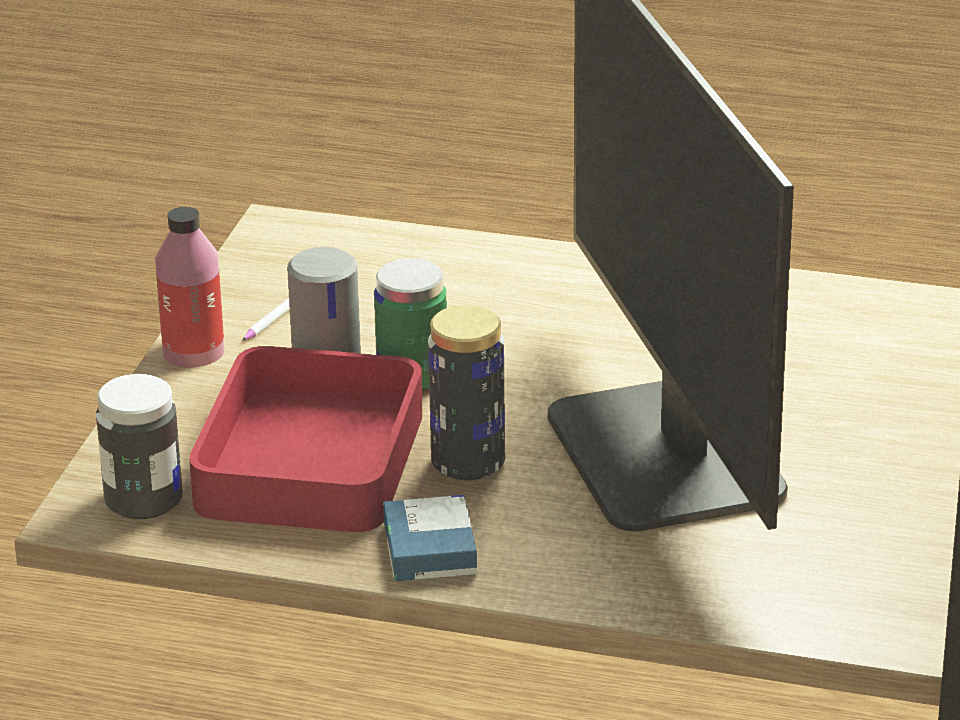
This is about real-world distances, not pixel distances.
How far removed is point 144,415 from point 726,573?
52.3cm

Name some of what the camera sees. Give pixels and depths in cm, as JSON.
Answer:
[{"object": "can", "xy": [324, 300], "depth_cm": 270.4}, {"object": "bottle", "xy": [189, 293], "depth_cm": 275.1}]

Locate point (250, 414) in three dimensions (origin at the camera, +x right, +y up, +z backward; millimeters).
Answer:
(-215, -51, -2715)

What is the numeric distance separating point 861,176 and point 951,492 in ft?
6.743

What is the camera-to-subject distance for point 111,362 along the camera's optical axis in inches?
163.24

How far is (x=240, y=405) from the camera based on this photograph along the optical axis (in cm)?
271.5

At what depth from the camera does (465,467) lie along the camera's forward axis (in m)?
2.607

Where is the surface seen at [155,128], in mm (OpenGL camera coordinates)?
(-536, 382, -4776)

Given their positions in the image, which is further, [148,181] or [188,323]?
[148,181]

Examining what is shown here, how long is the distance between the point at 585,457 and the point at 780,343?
1.239ft

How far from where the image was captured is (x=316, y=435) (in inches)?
105.61

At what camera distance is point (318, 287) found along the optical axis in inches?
106.15

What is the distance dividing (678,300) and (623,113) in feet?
0.615

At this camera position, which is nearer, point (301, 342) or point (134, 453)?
point (134, 453)

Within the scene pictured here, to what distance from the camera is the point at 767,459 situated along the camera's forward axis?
2.364 metres

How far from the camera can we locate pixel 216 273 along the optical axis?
2763 millimetres

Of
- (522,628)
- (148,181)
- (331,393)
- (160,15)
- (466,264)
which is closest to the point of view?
(522,628)

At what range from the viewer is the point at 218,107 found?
15.876ft
